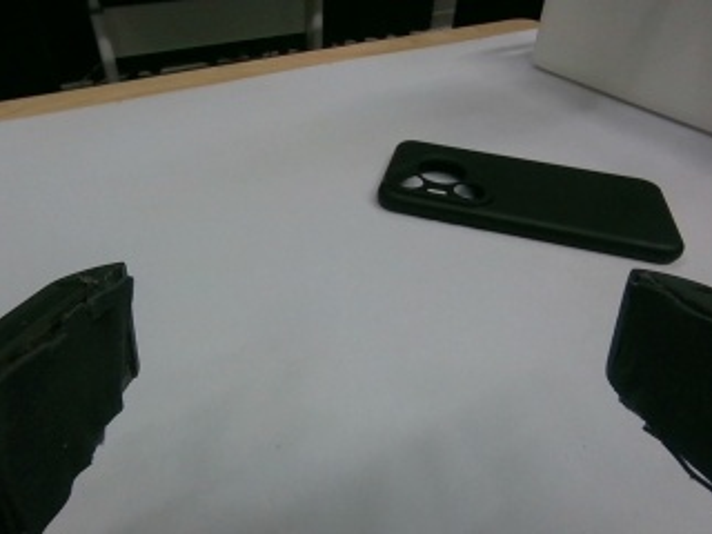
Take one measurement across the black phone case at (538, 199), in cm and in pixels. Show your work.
Physical span ≈ 16.2 cm
Opposite edges: (387, 170), (676, 226)
Span in pixels = sqrt((676 - 387)^2 + (226 - 170)^2) = 294 px
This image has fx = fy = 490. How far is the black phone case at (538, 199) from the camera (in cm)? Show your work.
Depth = focal length * physical span / span in pixels = 490 * 16.2 / 294 = 27.0 cm
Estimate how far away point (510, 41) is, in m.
0.55
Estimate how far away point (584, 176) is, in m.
0.30
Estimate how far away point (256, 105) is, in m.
0.39
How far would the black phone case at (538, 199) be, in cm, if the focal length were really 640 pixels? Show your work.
Depth = focal length * physical span / span in pixels = 640 * 16.2 / 294 = 35.3 cm
